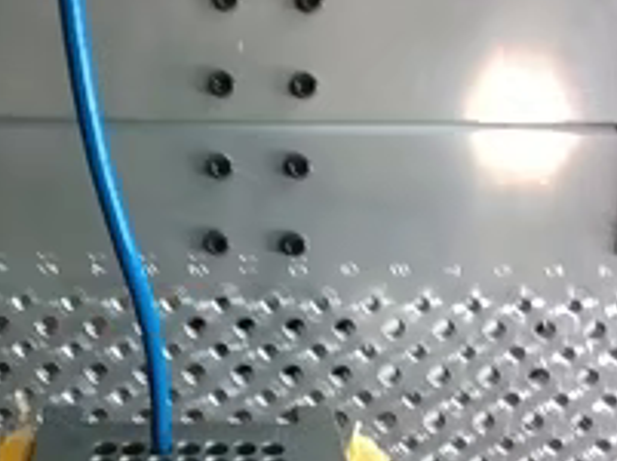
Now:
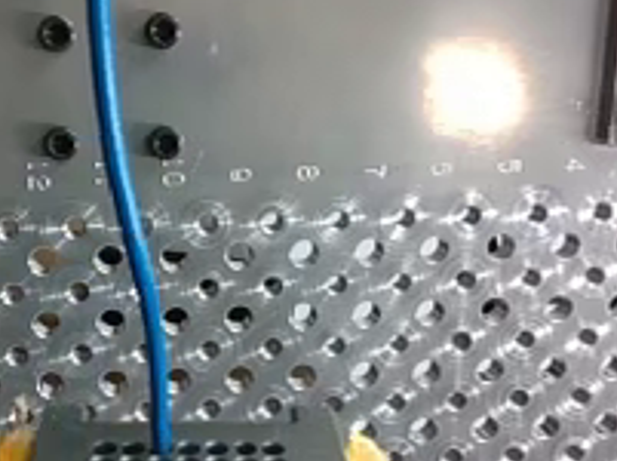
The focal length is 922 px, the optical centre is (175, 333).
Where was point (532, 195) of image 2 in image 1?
[571, 292]
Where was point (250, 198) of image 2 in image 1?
[355, 286]
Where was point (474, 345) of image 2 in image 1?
[521, 403]
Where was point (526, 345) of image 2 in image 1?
[562, 405]
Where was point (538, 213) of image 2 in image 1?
[575, 305]
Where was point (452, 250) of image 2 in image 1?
[508, 330]
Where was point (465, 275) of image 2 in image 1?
[517, 349]
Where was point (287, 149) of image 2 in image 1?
[385, 251]
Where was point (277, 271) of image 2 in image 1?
[372, 341]
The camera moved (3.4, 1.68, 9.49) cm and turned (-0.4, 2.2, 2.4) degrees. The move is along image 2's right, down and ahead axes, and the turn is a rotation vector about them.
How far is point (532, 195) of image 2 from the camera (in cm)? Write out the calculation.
Match in image 1: (571, 292)
Lens distortion: small
Corrected for the turn = (571, 292) rotated by (0.4, -2.2, -2.4) degrees = (528, 271)
Shift in y = 271 − 195 = 76 px
Pixels from centre = 271 − 333 = -62 px
Depth = (focal length × move down − pixels from centre × move ahead) / shift = (922 × 1.68 − (-62) × 9.49) / 76 = (1548.96 − (-588.38)) / 76 = 2137.34 / 76 = 28.1 cm
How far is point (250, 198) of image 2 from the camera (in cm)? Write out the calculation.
Match in image 1: (355, 286)
Lens distortion: small
Corrected for the turn = (355, 286) rotated by (0.4, -2.2, -2.4) degrees = (316, 273)
Shift in y = 273 − 198 = 75 px
Pixels from centre = 273 − 333 = -60 px
Depth = (focal length × move down − pixels from centre × move ahead) / shift = (922 × 1.68 − (-60) × 9.49) / 75 = (1548.96 − (-569.4)) / 75 = 2118.36 / 75 = 28.2 cm
